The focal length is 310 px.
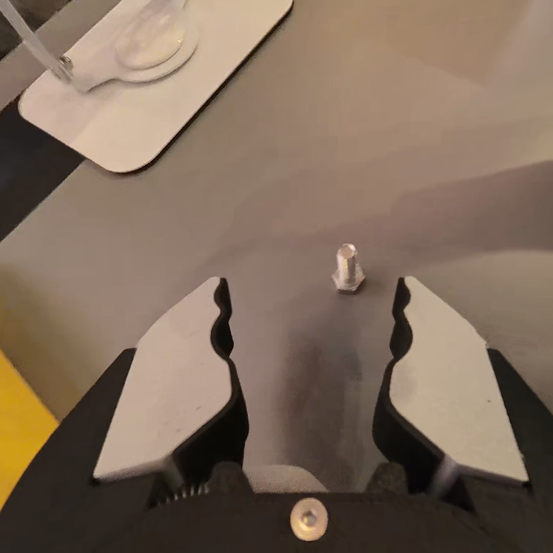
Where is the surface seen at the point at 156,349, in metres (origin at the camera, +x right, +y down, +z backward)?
(-0.033, 0.021, -0.091)

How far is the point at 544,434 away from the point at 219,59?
322 millimetres

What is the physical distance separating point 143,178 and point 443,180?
214mm

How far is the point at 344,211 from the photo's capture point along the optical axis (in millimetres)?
201

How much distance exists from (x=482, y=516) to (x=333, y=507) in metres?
0.03

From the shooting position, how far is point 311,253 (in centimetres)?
19.6

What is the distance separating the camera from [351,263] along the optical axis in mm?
153

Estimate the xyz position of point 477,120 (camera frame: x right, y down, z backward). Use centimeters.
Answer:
(13.6, -10.4, -20.3)

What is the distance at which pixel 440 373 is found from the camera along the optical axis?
7.3cm

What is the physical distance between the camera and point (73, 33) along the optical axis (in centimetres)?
35.0

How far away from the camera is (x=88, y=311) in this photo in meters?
0.22

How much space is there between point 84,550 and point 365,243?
0.18m

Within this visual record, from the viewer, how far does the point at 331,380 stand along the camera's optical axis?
6.39 inches

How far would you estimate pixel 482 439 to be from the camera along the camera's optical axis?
0.06 meters

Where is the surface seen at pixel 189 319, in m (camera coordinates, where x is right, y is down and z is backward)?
(-0.027, 0.014, -0.103)

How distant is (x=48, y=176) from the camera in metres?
0.28

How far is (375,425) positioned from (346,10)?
32.9 cm

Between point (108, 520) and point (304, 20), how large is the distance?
1.137 feet
